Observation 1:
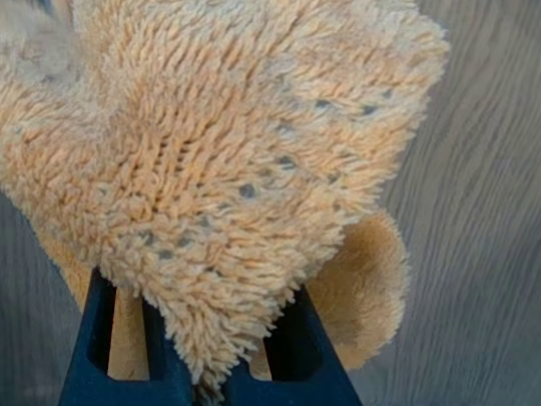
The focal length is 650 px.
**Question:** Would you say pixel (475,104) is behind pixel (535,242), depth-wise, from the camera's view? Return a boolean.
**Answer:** false

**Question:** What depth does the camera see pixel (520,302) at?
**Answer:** 0.572 meters

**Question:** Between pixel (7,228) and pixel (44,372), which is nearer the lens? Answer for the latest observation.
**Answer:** pixel (7,228)

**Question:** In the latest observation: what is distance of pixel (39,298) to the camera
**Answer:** 0.471 meters

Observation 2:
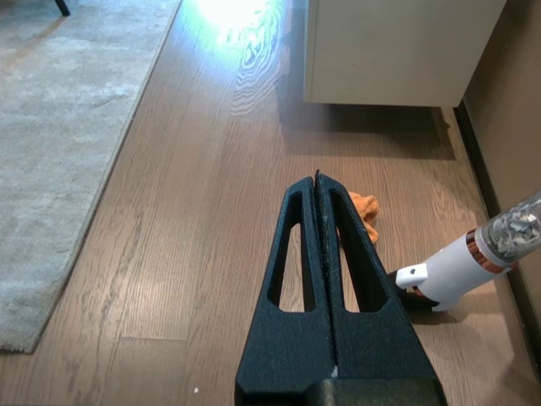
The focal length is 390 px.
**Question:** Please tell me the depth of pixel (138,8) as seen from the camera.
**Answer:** 1.452 meters

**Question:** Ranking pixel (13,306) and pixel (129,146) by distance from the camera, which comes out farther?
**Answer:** pixel (129,146)

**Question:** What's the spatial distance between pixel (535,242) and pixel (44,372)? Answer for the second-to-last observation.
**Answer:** 0.401 meters

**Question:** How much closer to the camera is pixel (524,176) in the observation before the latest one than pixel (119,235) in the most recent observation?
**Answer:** 0.358 meters

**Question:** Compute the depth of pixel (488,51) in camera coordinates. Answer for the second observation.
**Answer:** 0.904 meters

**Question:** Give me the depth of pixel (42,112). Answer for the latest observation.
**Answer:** 1.107 meters

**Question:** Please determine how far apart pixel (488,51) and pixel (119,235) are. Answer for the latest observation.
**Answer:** 0.968 meters

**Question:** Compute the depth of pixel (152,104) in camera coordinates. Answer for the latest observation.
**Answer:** 1.130 meters

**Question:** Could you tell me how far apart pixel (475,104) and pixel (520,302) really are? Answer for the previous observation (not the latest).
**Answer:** 0.190 meters

